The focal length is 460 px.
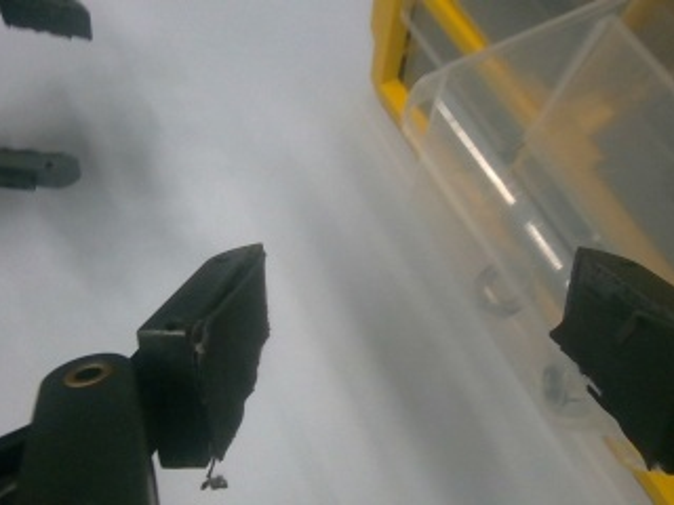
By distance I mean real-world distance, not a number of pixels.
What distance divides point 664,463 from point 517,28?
209mm

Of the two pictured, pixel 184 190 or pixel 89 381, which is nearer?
pixel 89 381

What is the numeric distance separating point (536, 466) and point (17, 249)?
36.3cm

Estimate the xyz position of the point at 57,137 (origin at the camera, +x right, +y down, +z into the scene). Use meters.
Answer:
(-0.203, -0.084, 0.348)

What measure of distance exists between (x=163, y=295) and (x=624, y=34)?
0.283 meters

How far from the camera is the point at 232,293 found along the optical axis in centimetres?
8.1

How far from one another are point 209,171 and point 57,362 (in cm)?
15.7

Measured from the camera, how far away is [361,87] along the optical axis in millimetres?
371

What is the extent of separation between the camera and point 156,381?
7.1cm

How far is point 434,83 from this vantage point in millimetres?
126

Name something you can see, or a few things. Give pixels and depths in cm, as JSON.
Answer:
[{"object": "cabinet", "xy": [388, 64], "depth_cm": 32.3}]

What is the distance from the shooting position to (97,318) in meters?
0.302

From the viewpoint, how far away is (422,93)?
127mm

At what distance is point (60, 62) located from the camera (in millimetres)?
372

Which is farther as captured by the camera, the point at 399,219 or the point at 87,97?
the point at 87,97

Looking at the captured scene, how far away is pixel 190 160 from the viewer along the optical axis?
1.128 ft

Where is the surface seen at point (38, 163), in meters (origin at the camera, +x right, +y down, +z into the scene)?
(-0.138, -0.042, 0.222)

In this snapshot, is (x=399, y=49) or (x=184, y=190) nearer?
(x=399, y=49)
